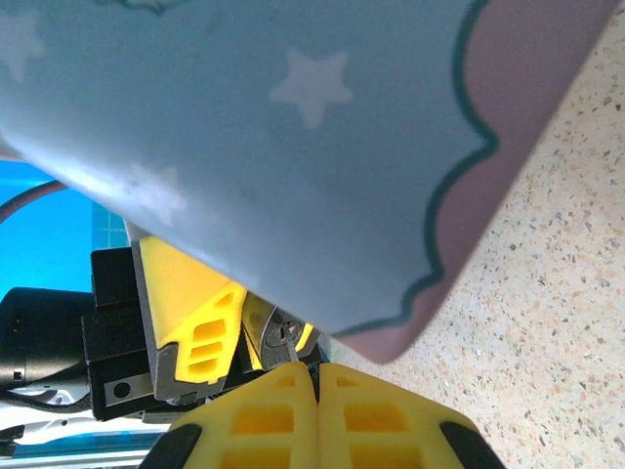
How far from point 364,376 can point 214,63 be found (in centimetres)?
6.6

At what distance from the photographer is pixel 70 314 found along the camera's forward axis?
21.8 cm

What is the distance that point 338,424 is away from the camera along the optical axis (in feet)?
0.206

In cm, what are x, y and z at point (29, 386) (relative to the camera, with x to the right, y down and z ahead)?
(-15.6, 8.1, 20.7)

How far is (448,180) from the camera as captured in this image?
37 millimetres

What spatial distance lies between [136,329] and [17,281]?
70.4 centimetres

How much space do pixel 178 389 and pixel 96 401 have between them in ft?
0.144

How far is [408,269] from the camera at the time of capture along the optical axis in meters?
0.040

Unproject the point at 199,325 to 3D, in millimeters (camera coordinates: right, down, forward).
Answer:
(-34, 26, 112)

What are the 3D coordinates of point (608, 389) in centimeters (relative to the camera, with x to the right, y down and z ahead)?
(10.7, 5.5, 13.7)

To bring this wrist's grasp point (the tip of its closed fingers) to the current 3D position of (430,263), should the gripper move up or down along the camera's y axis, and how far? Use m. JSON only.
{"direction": "up", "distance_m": 0.032}

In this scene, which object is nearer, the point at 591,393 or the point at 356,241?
the point at 356,241

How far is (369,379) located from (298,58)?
0.213ft

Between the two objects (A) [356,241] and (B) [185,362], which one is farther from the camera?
(B) [185,362]

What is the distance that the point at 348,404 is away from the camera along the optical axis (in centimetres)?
7.0

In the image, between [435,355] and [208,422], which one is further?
[435,355]

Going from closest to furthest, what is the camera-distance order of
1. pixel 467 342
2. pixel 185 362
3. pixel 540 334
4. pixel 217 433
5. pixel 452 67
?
pixel 452 67, pixel 217 433, pixel 185 362, pixel 540 334, pixel 467 342

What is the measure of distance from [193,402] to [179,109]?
0.462ft

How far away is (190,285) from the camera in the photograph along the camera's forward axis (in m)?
0.107

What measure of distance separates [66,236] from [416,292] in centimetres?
83.0

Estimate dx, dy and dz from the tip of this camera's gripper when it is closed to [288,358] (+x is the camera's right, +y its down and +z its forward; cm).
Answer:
(-0.9, 0.3, 2.6)

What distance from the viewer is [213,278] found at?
0.105 meters

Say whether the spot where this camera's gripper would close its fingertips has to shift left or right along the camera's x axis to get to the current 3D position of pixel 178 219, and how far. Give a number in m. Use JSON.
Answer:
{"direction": "left", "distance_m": 0.017}

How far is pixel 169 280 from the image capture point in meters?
0.108

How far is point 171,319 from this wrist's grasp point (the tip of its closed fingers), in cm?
4.5

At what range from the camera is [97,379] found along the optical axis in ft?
0.495

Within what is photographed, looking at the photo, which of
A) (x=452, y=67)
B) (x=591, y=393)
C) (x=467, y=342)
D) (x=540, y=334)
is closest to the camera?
(x=452, y=67)
